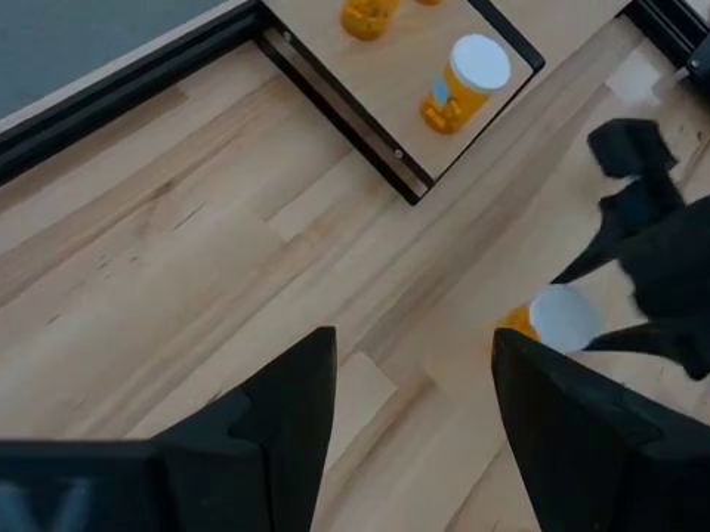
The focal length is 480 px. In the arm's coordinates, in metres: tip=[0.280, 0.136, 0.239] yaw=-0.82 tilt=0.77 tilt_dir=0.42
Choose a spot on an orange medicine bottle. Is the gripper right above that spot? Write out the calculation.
Orange medicine bottle: at (475, 76)
Where the gripper would land: (289, 422)
Gap right in the image ≈ 0.096 m
Gap up in the image ≈ 0.219 m
Image right, in the arm's axes = (cos(yaw), sin(yaw)) = (cos(-0.82), sin(-0.82)) = (0.682, -0.731)
Image up, in the arm's axes = (-sin(yaw), cos(yaw)) = (0.731, 0.682)
Move = gap right × image right + gap up × image up = 0.096 × (0.682, -0.731) + 0.219 × (0.731, 0.682) = (0.226, 0.079) m
Goal = tip + move = (0.280, 0.136) + (0.226, 0.079) = (0.506, 0.215) m
Length of the move = √(0.226² + 0.079²) = 0.239 m
Lined up (within 0.02 m)? 0.239 ≥ 0.02, so no
